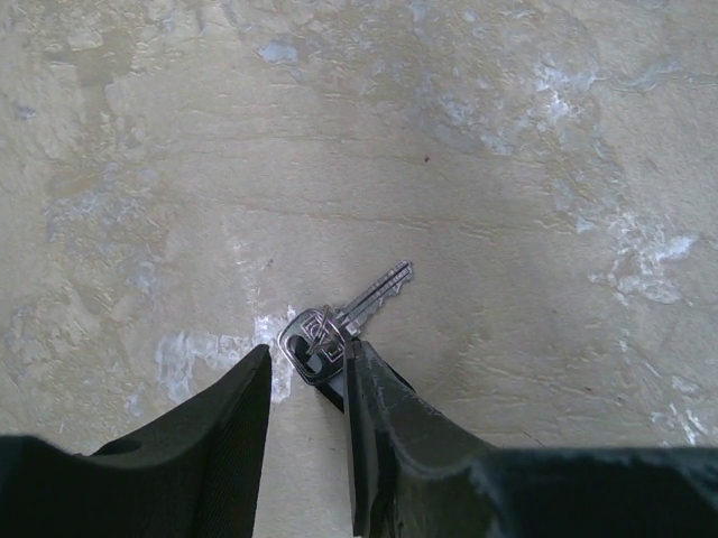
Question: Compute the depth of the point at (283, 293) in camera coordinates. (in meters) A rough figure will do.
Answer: About 0.17 m from the camera.

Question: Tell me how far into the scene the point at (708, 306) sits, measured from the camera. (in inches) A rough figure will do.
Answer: About 6 in from the camera.

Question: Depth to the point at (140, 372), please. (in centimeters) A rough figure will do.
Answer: Maybe 18 cm.

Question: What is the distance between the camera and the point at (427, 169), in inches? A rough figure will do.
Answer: Roughly 7 in.

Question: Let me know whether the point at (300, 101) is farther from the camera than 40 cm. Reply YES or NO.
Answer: NO

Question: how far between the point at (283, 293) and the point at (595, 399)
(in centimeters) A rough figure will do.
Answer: Around 11 cm.

